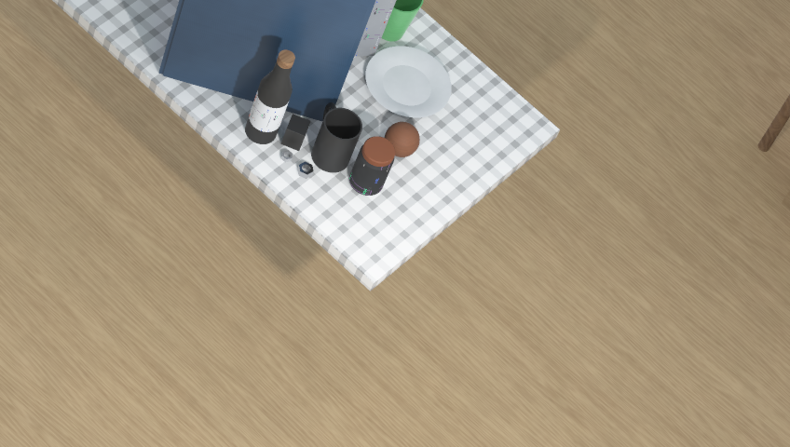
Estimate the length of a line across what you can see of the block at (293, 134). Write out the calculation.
Real size ~ 6.1 cm
Edge pixels: (289, 147), (301, 117)
Size in the image = sqrt((301 - 289)**2 + (147 - 117)**2) = 32 px
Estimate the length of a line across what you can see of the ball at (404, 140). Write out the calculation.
Real size ~ 6.6 cm
Edge pixels: (395, 123), (412, 154)
Size in the image = sqrt((412 - 395)**2 + (154 - 123)**2) = 35 px
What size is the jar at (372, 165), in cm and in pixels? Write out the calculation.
Real size ~ 11.5 cm
Edge pixels: (361, 192), (384, 137)
Size in the image = sqrt((384 - 361)**2 + (192 - 137)**2) = 60 px
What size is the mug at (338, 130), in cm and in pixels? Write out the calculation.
Real size ~ 12.1 cm
Edge pixels: (323, 169), (347, 109)
Size in the image = sqrt((347 - 323)**2 + (169 - 109)**2) = 65 px
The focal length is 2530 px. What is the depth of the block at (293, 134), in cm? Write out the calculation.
Depth = focal length * real size / size in the image = 2530 * 6.1 / 32 = 482.3 cm
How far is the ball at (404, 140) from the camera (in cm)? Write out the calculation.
Depth = focal length * real size / size in the image = 2530 * 6.6 / 35 = 477.1 cm
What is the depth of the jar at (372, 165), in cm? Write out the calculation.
Depth = focal length * real size / size in the image = 2530 * 11.5 / 60 = 484.9 cm
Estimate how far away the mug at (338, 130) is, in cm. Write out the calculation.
Depth = focal length * real size / size in the image = 2530 * 12.1 / 65 = 471.0 cm
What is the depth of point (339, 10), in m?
4.468
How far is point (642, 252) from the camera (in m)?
5.606
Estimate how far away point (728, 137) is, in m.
5.855
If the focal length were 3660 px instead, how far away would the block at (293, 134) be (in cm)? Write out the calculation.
Depth = focal length * real size / size in the image = 3660 * 6.1 / 32 = 697.7 cm
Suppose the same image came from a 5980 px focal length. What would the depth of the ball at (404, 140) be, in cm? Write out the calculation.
Depth = focal length * real size / size in the image = 5980 * 6.6 / 35 = 1127.7 cm
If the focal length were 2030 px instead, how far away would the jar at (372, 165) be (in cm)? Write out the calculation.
Depth = focal length * real size / size in the image = 2030 * 11.5 / 60 = 389.1 cm
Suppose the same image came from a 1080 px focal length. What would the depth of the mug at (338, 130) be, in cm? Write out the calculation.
Depth = focal length * real size / size in the image = 1080 * 12.1 / 65 = 201.0 cm
